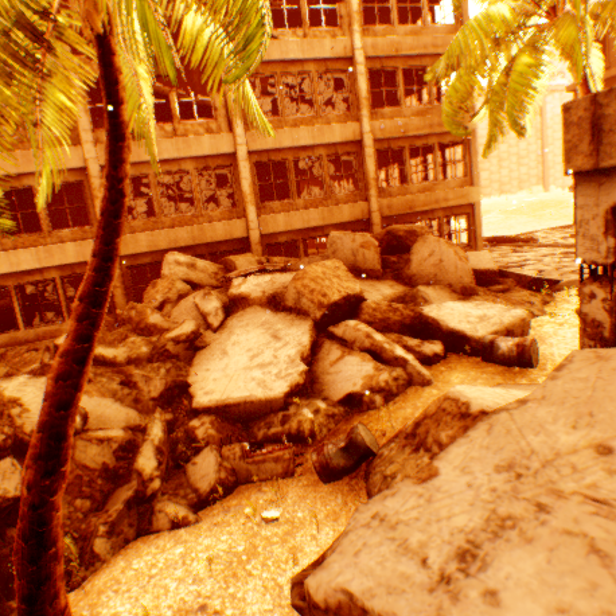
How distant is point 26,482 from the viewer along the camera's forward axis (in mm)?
3354

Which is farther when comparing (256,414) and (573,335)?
(573,335)

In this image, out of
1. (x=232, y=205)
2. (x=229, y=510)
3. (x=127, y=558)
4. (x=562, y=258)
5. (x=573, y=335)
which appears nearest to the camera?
(x=127, y=558)

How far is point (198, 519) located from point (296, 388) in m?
2.89

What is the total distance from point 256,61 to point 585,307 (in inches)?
158

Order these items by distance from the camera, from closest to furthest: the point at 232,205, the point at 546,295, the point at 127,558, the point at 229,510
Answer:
1. the point at 127,558
2. the point at 229,510
3. the point at 546,295
4. the point at 232,205

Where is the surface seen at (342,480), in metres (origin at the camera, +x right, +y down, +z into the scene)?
(0.49, 2.57, 6.58)

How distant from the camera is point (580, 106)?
4132 mm

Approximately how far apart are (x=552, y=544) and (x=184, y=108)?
64.8ft

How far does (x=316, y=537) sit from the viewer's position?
17.8 ft

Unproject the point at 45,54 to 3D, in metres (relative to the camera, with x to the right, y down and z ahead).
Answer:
(-3.25, -3.13, 5.00)

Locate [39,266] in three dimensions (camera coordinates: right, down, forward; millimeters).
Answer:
(-8769, -1352, 13391)

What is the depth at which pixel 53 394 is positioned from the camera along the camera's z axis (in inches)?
138

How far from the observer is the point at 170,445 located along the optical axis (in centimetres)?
775

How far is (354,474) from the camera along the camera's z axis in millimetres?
6592

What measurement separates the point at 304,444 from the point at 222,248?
9667 mm

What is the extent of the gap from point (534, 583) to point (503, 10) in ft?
47.7

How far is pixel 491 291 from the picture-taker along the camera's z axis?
1323 cm

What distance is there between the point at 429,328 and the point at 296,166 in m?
16.8

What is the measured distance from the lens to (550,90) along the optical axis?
2953 inches

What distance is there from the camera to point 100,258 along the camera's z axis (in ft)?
12.7
